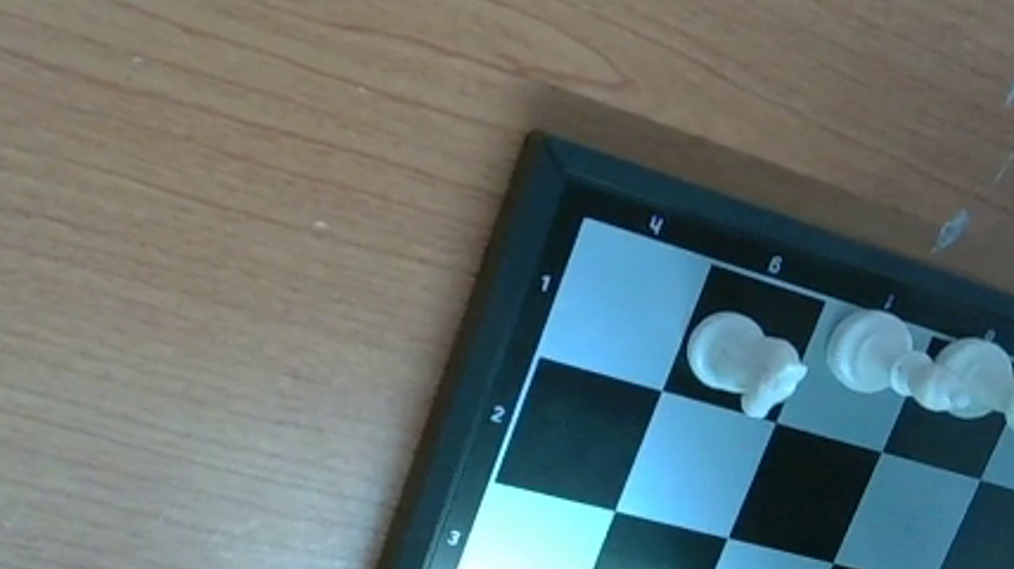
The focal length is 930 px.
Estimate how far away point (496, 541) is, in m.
0.218
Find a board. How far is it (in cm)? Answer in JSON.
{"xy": [932, 563], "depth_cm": 24.2}
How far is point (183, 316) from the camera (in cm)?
20.9
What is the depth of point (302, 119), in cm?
20.3
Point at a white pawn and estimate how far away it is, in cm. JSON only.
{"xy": [730, 354], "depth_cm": 20.5}
